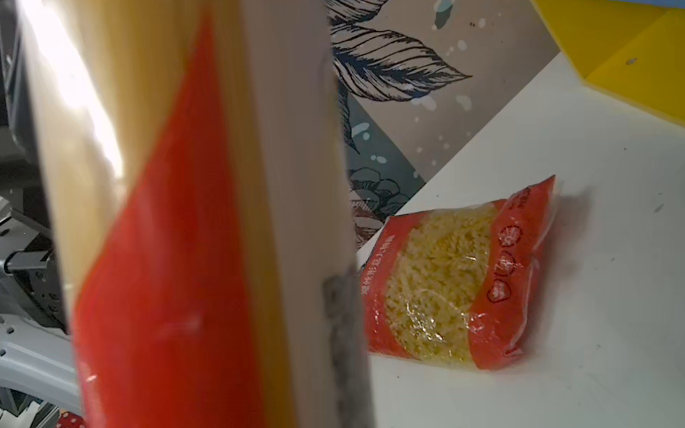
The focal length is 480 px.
Measured in 3D, the distance from the point at x=545, y=140 to the point at x=645, y=180 is 0.136 m.
The distance between the lens and the point at x=538, y=337 is 0.409 m.
The point at x=618, y=31 appears at a camera distance of 0.554 m.
When the point at x=545, y=140 and the point at x=652, y=298 are compared by camera distance, the farther is the point at x=545, y=140.
With the point at x=632, y=297 set to zero depth, the point at x=645, y=180 sits at 0.061 m.
